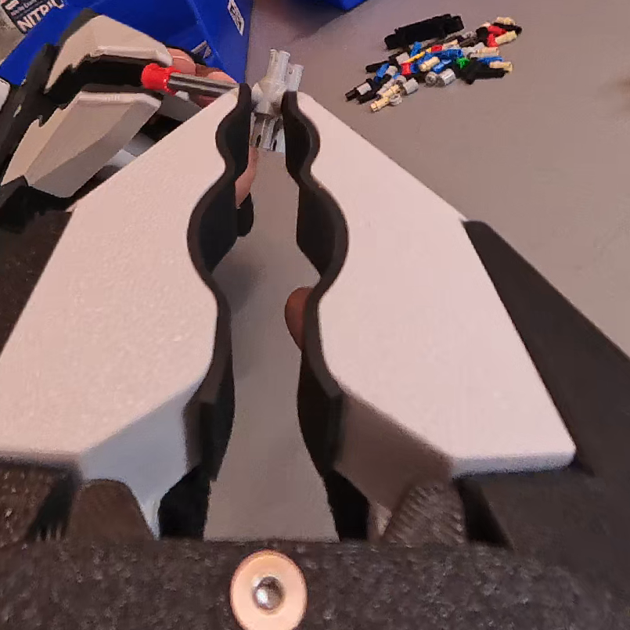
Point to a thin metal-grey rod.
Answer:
(201, 85)

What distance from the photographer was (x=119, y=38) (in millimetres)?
167

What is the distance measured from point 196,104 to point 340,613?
0.160 m

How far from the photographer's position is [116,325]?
0.079 meters

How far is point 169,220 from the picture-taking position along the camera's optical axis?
9.2 centimetres

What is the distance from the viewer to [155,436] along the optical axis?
7.1 cm

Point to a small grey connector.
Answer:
(274, 91)

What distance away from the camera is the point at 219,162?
4.06 inches

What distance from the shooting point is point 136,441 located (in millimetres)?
70

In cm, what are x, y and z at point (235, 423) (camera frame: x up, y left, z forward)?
(-3.9, 3.5, 27.5)

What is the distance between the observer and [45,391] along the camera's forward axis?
0.235 ft

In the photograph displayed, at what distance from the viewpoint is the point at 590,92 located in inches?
11.93

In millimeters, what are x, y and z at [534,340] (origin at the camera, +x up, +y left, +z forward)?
(-2, -26, 81)
